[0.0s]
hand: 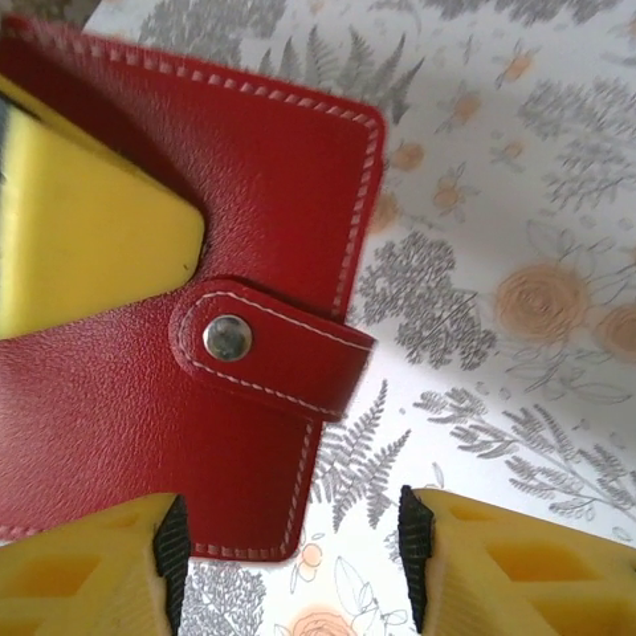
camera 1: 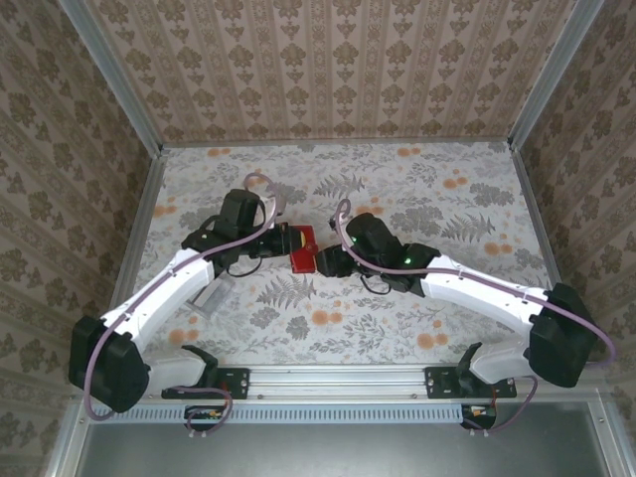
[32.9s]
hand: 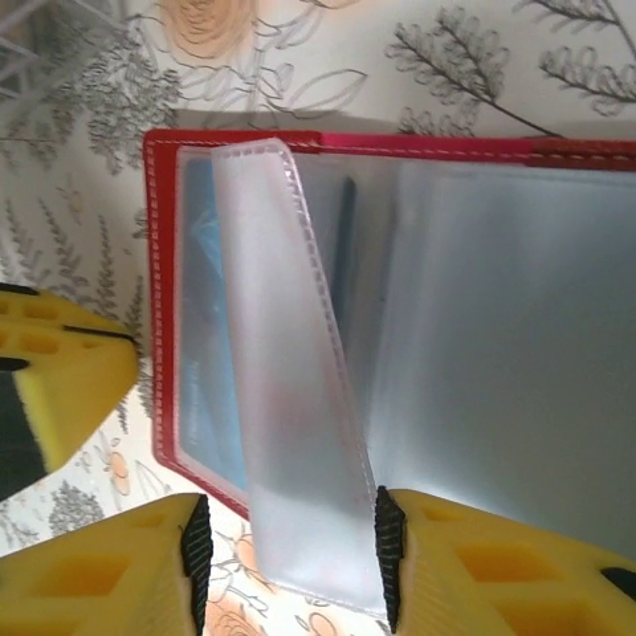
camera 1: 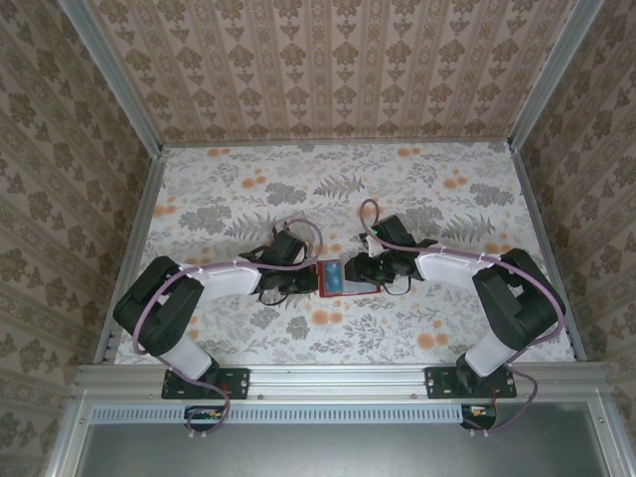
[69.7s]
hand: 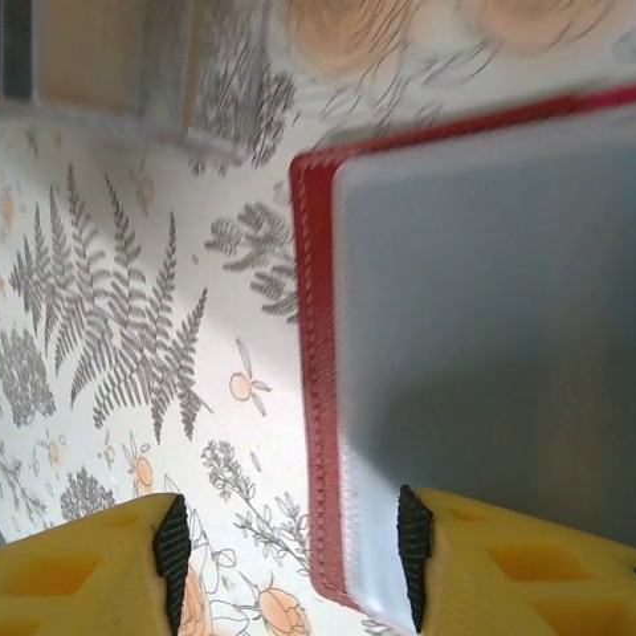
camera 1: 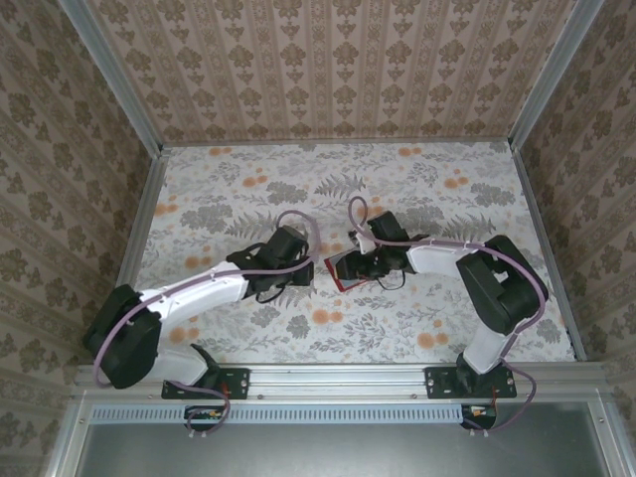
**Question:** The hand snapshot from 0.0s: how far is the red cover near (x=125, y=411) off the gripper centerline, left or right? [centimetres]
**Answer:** Left 3.6cm

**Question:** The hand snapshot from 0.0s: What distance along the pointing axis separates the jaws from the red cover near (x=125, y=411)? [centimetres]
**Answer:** 2.2cm

